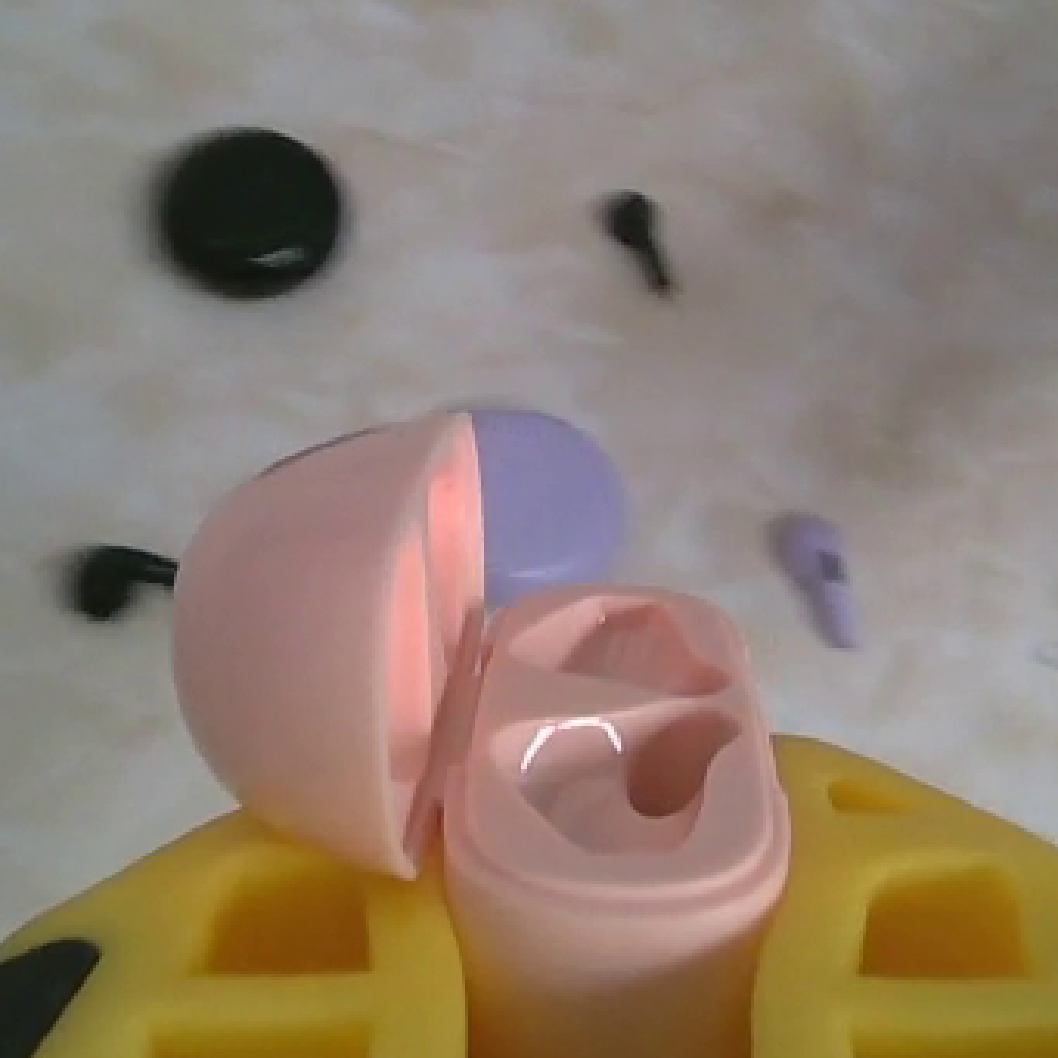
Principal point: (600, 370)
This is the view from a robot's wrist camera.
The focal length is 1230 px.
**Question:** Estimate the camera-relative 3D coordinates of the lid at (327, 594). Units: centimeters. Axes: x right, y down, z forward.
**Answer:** -1.5, 1.3, 6.8

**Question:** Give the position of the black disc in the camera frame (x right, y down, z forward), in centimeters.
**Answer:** -8.8, -4.1, 30.8

